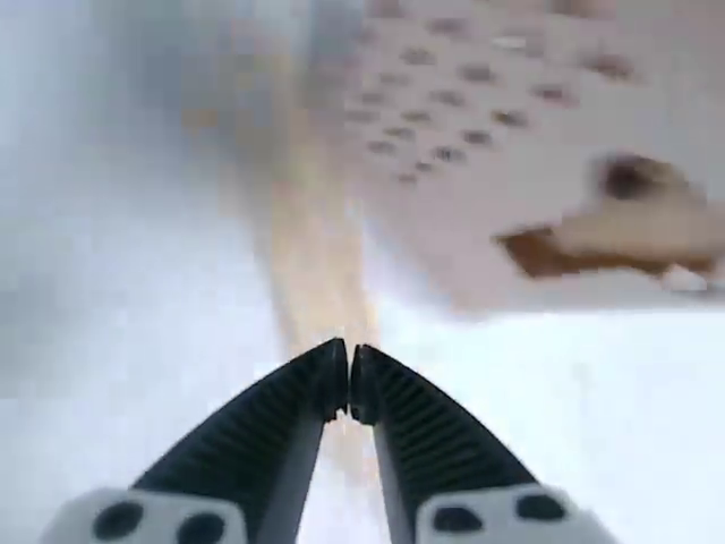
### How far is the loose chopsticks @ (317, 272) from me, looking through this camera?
22.9 centimetres from the camera.

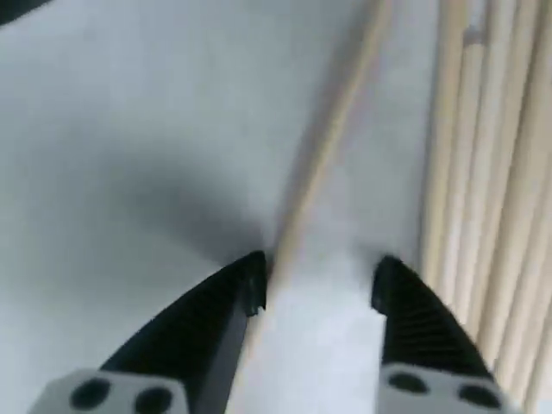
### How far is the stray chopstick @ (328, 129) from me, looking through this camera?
13.6 centimetres from the camera.

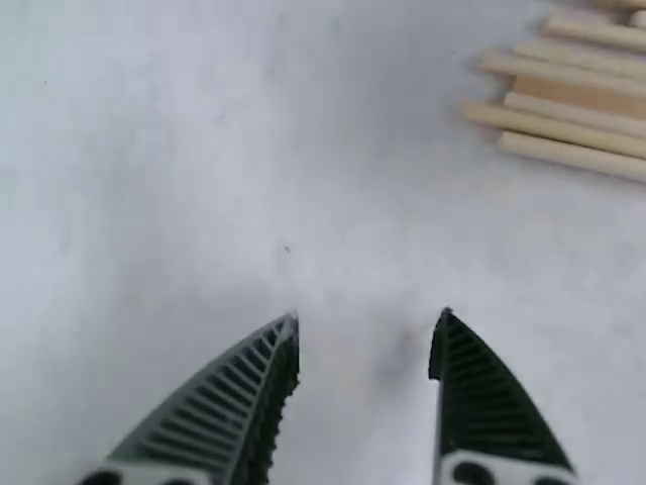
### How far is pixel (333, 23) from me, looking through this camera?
15.8 centimetres from the camera.

